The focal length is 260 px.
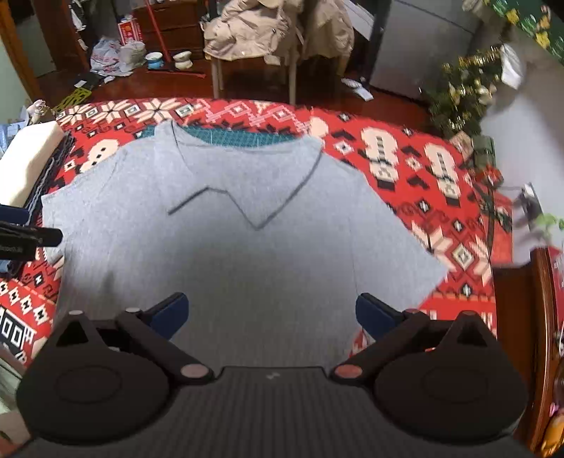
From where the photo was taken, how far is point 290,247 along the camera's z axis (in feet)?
1.036

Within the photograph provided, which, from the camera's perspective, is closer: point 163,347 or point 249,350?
point 163,347

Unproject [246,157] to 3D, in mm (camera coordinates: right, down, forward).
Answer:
(-36, -111, 373)

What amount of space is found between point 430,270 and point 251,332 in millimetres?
245

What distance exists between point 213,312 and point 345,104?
1.332 metres

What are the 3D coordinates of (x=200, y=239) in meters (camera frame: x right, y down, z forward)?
(-0.088, 0.009, 0.320)

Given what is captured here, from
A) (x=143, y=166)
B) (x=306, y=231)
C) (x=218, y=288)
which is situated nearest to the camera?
(x=218, y=288)

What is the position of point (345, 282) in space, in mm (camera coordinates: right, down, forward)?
(88, 58, 296)

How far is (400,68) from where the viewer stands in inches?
45.37

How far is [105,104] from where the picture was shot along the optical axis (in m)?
0.482

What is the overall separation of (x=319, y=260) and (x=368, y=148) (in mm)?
232

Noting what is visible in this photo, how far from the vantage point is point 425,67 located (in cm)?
107.6

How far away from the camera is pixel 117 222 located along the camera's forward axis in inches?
12.91

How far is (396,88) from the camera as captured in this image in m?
1.285

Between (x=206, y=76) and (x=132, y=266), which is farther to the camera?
(x=206, y=76)

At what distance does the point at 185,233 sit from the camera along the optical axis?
323 millimetres

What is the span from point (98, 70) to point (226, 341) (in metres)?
2.263

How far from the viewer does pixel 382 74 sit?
1231 millimetres

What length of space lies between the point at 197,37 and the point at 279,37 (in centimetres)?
97.6

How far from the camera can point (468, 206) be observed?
35.9 centimetres

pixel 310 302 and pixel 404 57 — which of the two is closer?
pixel 310 302

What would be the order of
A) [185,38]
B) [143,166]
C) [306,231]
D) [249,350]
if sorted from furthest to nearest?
[185,38], [143,166], [306,231], [249,350]

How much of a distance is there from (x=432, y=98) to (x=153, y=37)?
1.820 meters
